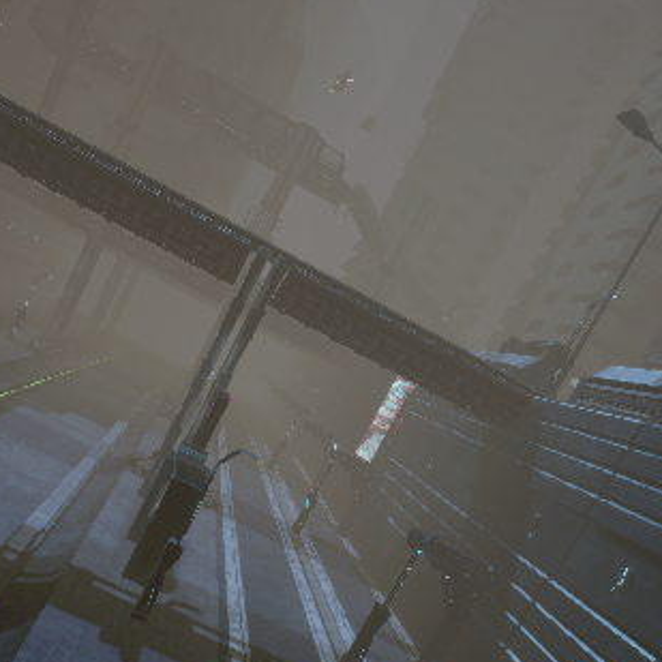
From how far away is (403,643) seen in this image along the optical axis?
27842mm

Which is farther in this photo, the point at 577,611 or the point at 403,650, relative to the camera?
the point at 403,650

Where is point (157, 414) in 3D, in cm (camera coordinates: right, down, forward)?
(-1364, 664, 5224)

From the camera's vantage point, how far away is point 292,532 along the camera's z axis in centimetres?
3706

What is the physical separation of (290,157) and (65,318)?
28721mm

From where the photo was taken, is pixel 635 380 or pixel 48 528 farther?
pixel 635 380

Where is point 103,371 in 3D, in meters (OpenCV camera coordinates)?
(-22.99, 4.25, 67.53)

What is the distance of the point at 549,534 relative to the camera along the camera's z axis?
24874mm

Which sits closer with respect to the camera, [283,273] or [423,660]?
[423,660]

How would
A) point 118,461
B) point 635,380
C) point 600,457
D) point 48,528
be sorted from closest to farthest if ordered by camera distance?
1. point 48,528
2. point 600,457
3. point 635,380
4. point 118,461

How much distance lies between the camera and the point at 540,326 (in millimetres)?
70411

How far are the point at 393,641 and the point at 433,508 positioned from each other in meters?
8.18

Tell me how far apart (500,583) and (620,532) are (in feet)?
18.6

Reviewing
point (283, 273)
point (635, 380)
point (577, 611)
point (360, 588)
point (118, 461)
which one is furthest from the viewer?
point (118, 461)

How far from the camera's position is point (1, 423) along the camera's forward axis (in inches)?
1294

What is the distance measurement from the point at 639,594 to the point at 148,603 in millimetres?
13911

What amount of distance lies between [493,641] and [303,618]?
6.93 metres

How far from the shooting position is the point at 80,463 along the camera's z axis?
3045 centimetres

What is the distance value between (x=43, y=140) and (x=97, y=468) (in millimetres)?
15337

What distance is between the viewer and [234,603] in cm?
2248

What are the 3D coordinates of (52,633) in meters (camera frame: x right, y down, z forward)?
(-6.64, 7.16, 14.68)

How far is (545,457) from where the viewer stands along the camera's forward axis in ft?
90.9

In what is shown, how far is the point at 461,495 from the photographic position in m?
32.7
